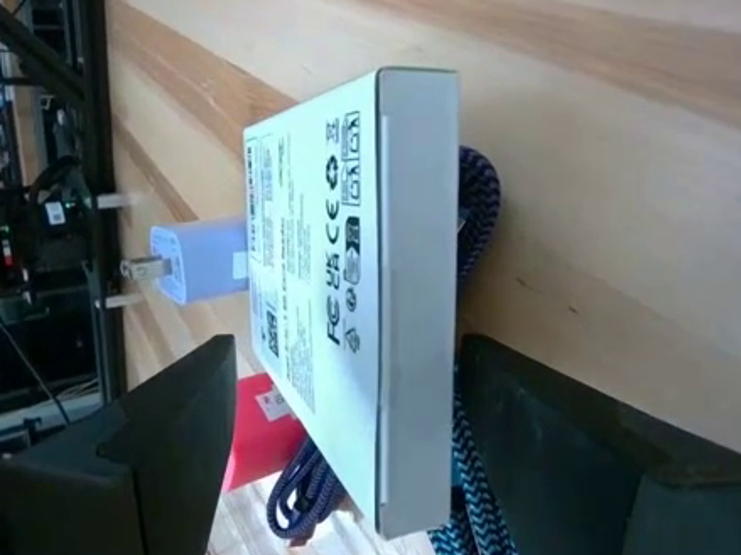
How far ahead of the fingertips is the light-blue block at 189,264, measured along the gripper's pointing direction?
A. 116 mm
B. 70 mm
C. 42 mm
B

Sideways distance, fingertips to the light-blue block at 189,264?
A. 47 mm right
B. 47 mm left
B

